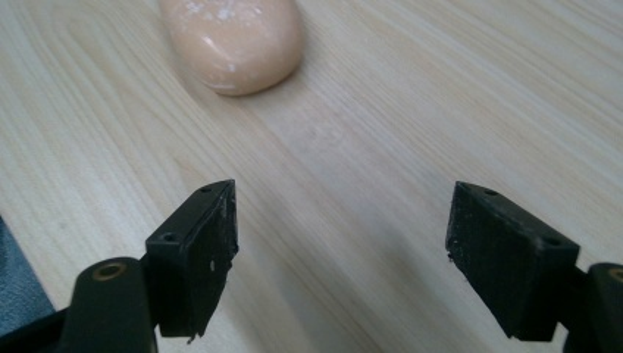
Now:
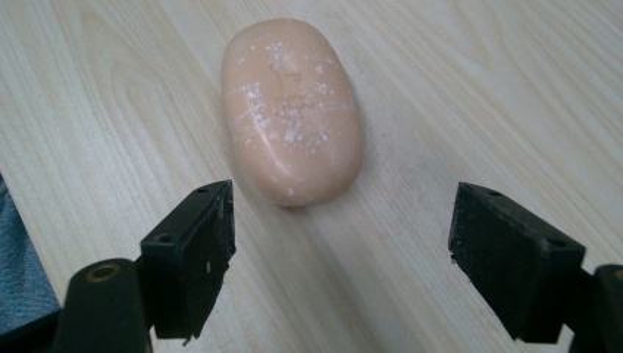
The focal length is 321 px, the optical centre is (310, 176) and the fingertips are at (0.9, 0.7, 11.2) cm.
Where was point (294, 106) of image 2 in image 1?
out of view
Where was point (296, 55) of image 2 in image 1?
out of view
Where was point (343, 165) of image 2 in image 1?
[280, 35]
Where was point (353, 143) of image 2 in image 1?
[288, 14]
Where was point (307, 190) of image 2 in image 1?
[248, 63]
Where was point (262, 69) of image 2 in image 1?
out of view
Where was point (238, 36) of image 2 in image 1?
out of view
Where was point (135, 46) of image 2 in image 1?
out of view
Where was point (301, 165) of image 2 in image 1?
[238, 38]
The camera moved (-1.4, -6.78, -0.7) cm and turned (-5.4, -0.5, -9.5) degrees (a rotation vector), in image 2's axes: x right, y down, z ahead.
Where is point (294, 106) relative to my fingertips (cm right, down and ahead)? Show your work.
Match in image 1: out of view, so can't triangulate
Depth ~ 13.6 cm
Right of the camera = (x - centre x) * depth / focal length = (294 - 310) * 13.6 / 321 = -0.7 cm
Down from the camera = (y - centre y) * depth / focal length = (106 - 176) * 13.6 / 321 = -3.0 cm
Offset = (right, down, depth) - fingertips = (-0.7, -3.0, 13.6) - (0.9, 0.7, 11.2) = (-1.6, -3.7, 2.4) cm
Between the fingers? no
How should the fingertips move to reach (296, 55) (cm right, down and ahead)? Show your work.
Match in image 1: out of view, so can't triangulate
Depth ~ 14.3 cm
Right of the camera = (x - centre x) * depth / focal length = (296 - 310) * 14.3 / 321 = -0.6 cm
Down from the camera = (y - centre y) * depth / focal length = (55 - 176) * 14.3 / 321 = -5.4 cm
Offset = (right, down, depth) - fingertips = (-0.6, -5.4, 14.3) - (0.9, 0.7, 11.2) = (-1.5, -6.1, 3.1) cm
Between the fingers? no
